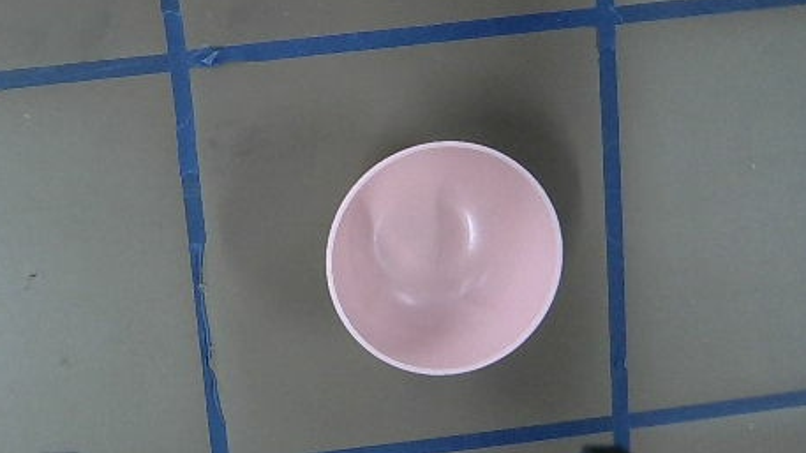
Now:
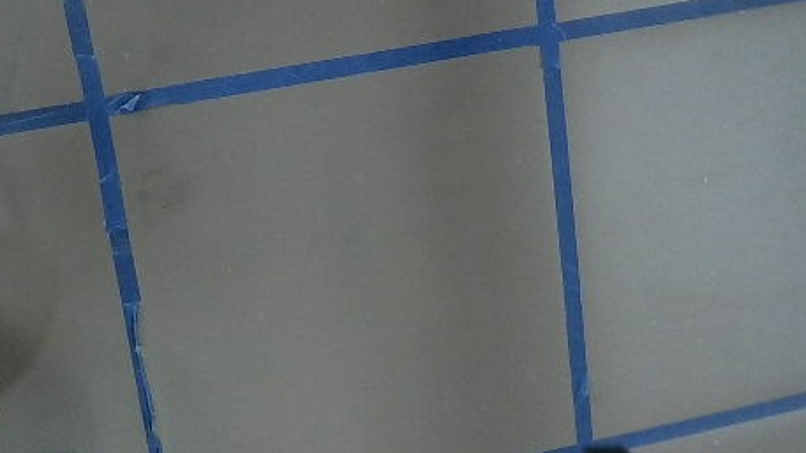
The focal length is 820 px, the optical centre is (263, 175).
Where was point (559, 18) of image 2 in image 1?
[617, 2]
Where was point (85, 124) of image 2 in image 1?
[167, 74]
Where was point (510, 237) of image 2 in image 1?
[558, 208]
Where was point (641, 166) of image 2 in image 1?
[689, 149]
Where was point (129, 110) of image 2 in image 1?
[208, 64]
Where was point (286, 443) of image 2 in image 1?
[332, 388]
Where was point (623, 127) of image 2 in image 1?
[674, 110]
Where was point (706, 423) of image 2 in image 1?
[742, 407]
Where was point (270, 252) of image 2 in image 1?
[329, 206]
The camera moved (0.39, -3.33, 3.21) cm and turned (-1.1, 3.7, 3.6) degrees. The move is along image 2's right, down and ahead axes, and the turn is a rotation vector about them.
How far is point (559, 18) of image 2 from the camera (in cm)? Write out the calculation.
Match in image 1: (617, 2)
Lens distortion: small
Without the rotation = (617, 2) rotated by (1.1, -3.7, -3.6) degrees = (546, -30)
Parallax in y = -30 − 18 = -48 px
Pixels from centre = -30 − 175 = -205 px
Depth = (focal length × move down − pixels from centre × move ahead) ÷ parallax = (820 × (-3.33) − (-205) × 3.21) ÷ (-48) = (-2730.6 − (-658.05)) ÷ (-48) = -2072.55 ÷ (-48) = 43.2 cm
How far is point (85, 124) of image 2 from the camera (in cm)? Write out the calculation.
Match in image 1: (167, 74)
Lens distortion: small
Without the rotation = (167, 74) rotated by (1.1, -3.7, -3.6) degrees = (106, 65)
Parallax in y = 65 − 124 = -59 px
Pixels from centre = 65 − 175 = -110 px
Depth = (focal length × move down − pixels from centre × move ahead) ÷ parallax = (820 × (-3.33) − (-110) × 3.21) ÷ (-59) = (-2730.6 − (-353.1)) ÷ (-59) = -2377.5 ÷ (-59) = 40.3 cm
